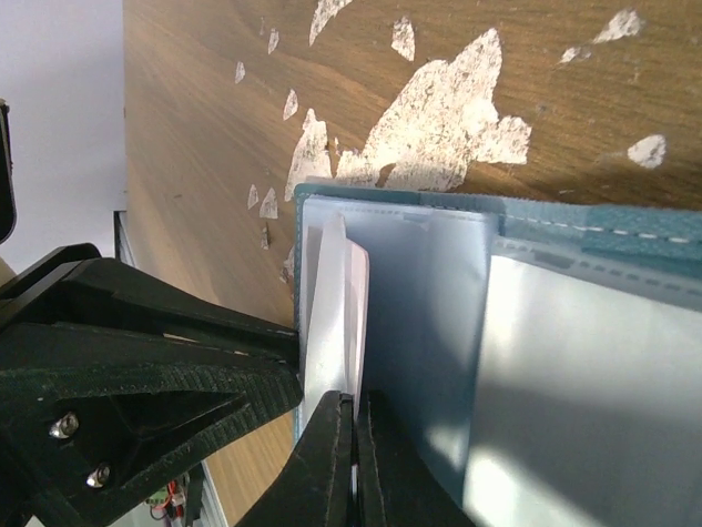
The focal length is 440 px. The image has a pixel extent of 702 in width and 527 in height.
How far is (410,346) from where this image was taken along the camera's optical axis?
9.3 cm

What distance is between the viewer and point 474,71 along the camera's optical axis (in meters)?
0.081

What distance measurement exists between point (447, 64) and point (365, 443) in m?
0.073

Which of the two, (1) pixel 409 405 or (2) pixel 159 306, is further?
(2) pixel 159 306

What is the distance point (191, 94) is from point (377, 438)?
9.10 inches

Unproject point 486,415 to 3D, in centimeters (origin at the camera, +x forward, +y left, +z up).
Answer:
(7.7, -2.4, -2.7)

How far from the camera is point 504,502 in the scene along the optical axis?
0.245 feet

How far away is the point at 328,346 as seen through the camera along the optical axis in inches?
4.21

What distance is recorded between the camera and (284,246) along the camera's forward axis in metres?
0.156

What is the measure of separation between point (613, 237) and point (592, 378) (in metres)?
0.020

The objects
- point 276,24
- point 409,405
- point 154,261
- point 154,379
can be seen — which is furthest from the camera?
point 154,261

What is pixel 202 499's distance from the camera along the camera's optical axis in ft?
0.998

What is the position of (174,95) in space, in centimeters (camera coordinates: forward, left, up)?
(27.5, 11.2, 10.6)

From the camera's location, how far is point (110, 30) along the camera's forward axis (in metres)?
0.458

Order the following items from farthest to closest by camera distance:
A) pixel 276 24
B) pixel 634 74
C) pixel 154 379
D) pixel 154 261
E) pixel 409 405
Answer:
pixel 154 261 > pixel 276 24 > pixel 154 379 > pixel 409 405 > pixel 634 74

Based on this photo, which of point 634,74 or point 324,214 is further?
point 324,214

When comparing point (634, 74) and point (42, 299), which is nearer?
point (634, 74)

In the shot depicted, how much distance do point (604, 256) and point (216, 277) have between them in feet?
0.655

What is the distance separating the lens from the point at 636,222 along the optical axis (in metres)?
0.057

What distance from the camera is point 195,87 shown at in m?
0.235

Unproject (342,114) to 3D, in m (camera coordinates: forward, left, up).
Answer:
(0.119, 0.002, 0.041)

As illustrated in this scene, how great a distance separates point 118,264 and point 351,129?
92mm
